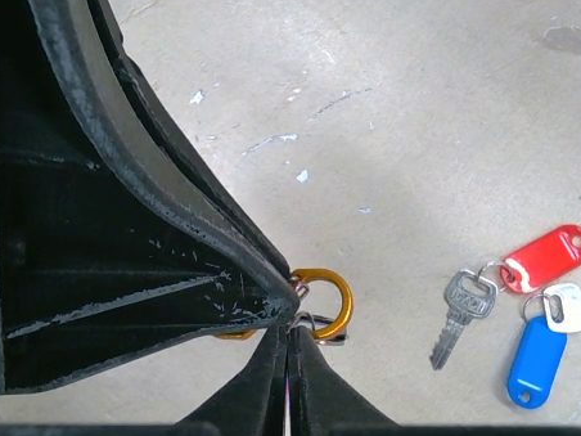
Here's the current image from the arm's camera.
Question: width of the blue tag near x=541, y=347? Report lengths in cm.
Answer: The width of the blue tag near x=541, y=347 is 2.1 cm.

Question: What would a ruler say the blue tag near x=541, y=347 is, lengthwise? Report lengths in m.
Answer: Measured along its longest side, the blue tag near x=541, y=347 is about 0.042 m.

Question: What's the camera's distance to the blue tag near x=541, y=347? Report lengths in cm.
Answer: The blue tag near x=541, y=347 appears at a camera distance of 25.1 cm.

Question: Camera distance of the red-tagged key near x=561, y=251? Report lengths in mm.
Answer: From the viewpoint of this photo, the red-tagged key near x=561, y=251 is 253 mm away.

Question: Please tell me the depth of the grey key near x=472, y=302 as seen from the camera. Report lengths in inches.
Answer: Measured from the camera, the grey key near x=472, y=302 is 10.2 in away.

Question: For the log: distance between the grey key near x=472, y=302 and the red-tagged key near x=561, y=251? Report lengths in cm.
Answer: The straight-line distance between the grey key near x=472, y=302 and the red-tagged key near x=561, y=251 is 5.1 cm.

